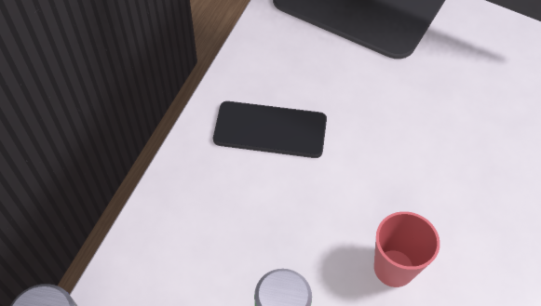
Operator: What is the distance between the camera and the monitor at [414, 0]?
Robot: ~96.7 centimeters.
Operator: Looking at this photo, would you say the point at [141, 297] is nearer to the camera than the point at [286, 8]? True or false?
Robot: True.
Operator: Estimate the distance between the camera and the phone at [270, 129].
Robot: ~85.0 centimeters.
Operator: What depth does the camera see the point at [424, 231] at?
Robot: ~71.8 centimeters.
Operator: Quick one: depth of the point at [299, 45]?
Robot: ~93.5 centimeters.
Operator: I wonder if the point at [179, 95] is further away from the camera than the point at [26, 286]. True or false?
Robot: True.
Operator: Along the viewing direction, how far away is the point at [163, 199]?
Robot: ~80.5 centimeters.
